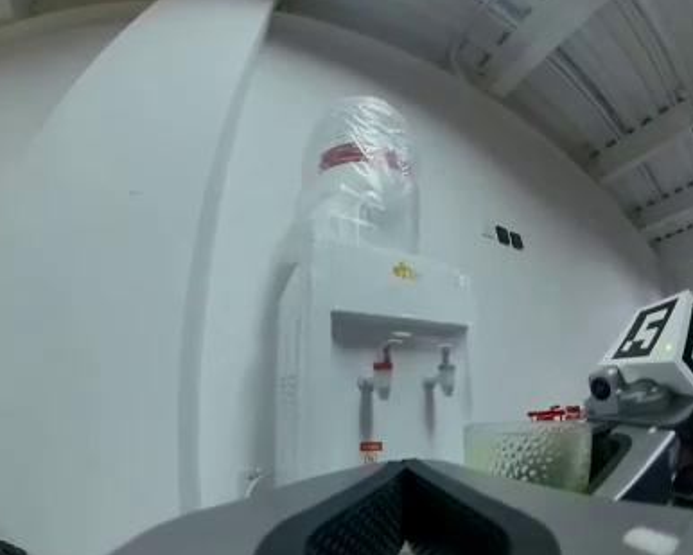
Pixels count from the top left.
Q1. Please tell me the depth of the spot at (124,383) as seen from the camera. In cm, please.
A1. 36.1cm

Q2. How far is the spot at (282,322) from where the picture was taken, in cm?
A2. 52.8cm

Q3. Distance, the spot at (295,422) to the spot at (124,383), in cm?
A3. 31.6cm

Q4. Estimate, in the real 3D scene, the distance from the spot at (248,115) to the spot at (282,322). In cm, please.
A4. 93.9cm

Q5. If you stretched a string from the spot at (252,297) straight to the spot at (356,187), how long would it be, in cm?
A5. 44.0cm

Q6. How far does the camera sit from the spot at (112,248), in cm?
A6. 43.8cm

